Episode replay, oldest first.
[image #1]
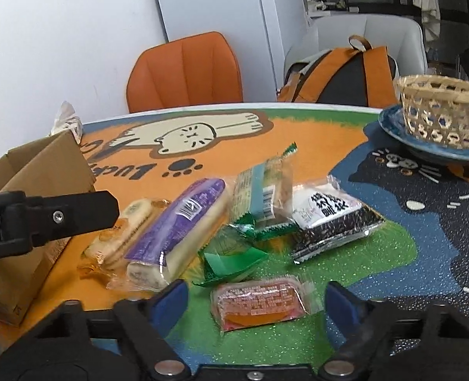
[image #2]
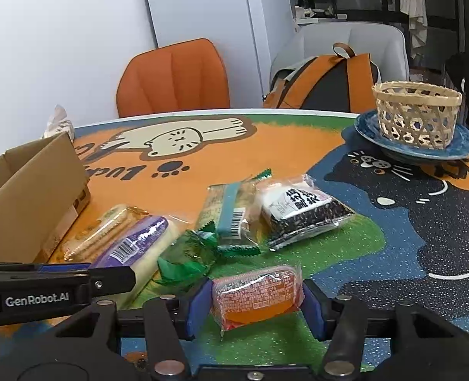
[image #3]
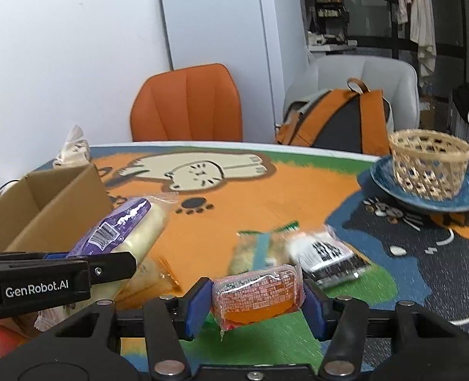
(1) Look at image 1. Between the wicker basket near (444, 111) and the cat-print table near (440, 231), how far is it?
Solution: 12.4 cm.
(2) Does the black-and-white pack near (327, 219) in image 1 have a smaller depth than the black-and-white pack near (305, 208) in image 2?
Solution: Yes.
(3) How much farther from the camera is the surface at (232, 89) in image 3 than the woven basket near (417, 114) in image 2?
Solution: 83.0 cm.
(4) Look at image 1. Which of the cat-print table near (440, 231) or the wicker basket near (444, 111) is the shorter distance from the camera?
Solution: The cat-print table.
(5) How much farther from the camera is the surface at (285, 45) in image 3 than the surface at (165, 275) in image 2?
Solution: 89.9 cm.
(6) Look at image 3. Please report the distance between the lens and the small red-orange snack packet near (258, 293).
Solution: 12.9 cm.
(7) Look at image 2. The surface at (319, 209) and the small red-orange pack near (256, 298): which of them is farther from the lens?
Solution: The surface at (319, 209).
